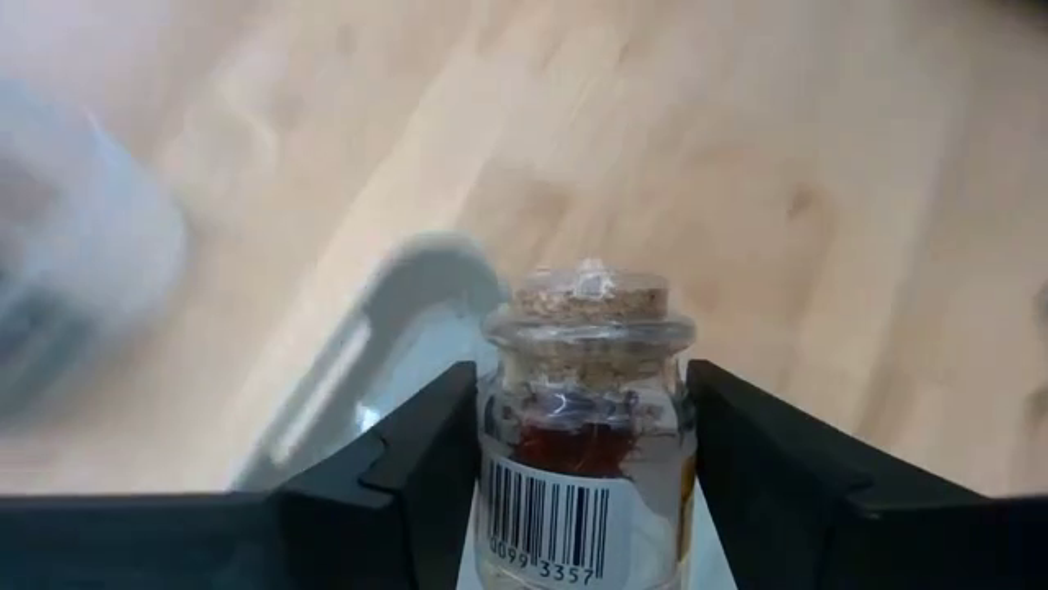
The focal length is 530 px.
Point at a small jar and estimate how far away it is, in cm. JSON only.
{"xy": [583, 408], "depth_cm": 8.3}
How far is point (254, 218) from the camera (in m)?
0.252
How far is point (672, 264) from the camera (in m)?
0.278
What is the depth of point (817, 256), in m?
0.291
